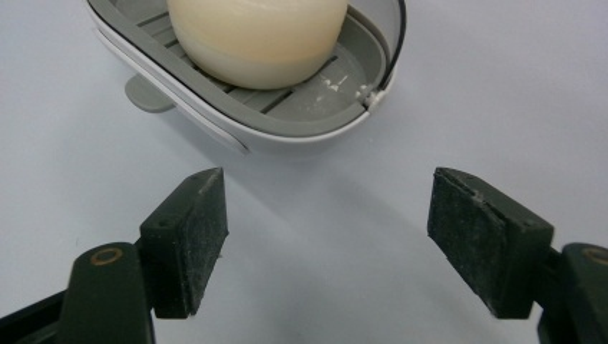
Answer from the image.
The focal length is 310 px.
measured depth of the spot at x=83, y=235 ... 170 millimetres
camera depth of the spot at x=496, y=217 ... 71 millimetres
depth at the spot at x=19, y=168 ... 183 millimetres
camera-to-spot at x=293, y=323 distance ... 147 millimetres
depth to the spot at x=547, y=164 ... 142 millimetres
